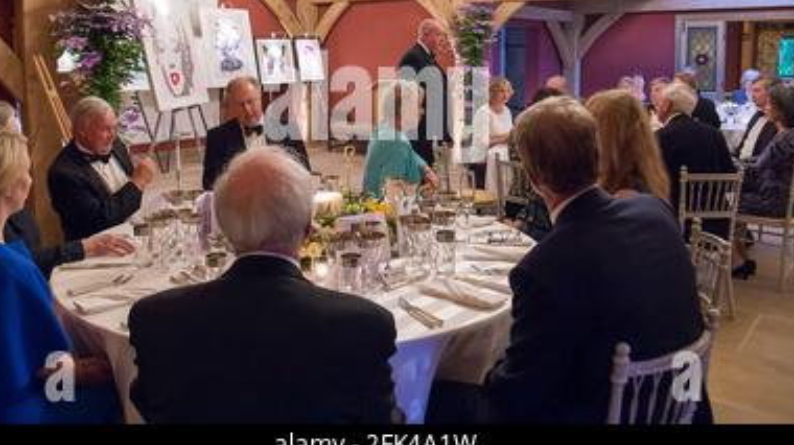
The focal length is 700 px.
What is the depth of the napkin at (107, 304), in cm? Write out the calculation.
Edges: (72, 306), (135, 299)
Physical size ≈ 18.8 cm
Apparent size = √((135 − 72)² + (306 − 299)²) = 63 px
Distance = focal length × physical size / apparent size = 700 × 18.8 / 63 = 208.9 cm
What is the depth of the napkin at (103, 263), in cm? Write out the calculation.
Edges: (61, 265), (139, 261)
Physical size ≈ 28.1 cm
Apparent size = √((139 − 61)² + (265 − 261)²) = 78 px
Distance = focal length × physical size / apparent size = 700 × 28.1 / 78 = 252.2 cm
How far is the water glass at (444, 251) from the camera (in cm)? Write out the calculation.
Edges: (445, 227), (445, 273)
Physical size ≈ 15.9 cm
Apparent size = 273 − 227 = 46 px
Distance = focal length × physical size / apparent size = 700 × 15.9 / 46 = 242.0 cm
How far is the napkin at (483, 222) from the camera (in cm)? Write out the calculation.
Edges: (468, 222), (494, 222)
Physical size ≈ 11.5 cm
Apparent size = 494 − 468 = 26 px
Distance = focal length × physical size / apparent size = 700 × 11.5 / 26 = 309.6 cm
